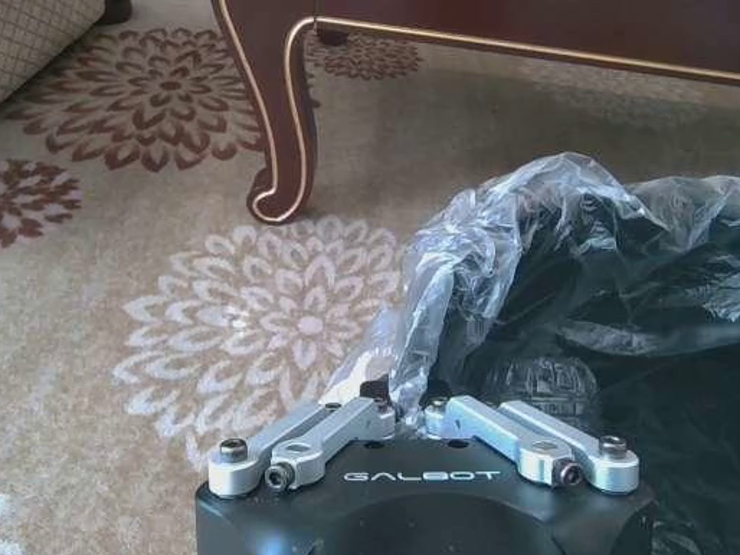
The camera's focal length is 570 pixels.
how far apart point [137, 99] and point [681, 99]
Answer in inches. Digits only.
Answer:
47.8
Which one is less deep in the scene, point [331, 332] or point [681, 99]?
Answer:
point [331, 332]
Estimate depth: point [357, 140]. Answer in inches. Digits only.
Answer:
40.8
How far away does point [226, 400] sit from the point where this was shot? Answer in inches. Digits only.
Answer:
24.7
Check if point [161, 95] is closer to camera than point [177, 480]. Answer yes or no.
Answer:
no
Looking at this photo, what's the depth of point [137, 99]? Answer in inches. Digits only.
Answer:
41.5
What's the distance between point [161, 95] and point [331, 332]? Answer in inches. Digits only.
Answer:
25.7
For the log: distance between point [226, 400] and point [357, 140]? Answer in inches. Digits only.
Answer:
22.8
